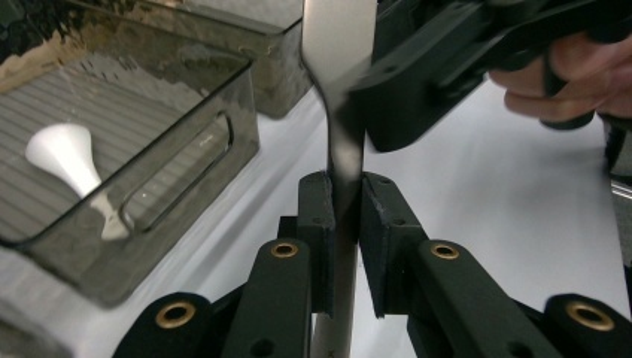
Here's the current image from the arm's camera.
The distance from the camera to the metal utensil seen at (337, 112) comes out to 87 mm.
Out of the point at (27, 224) and the point at (146, 48), the one further from the camera is the point at (146, 48).
The z-distance from the camera to the point at (260, 24) is 396 mm.
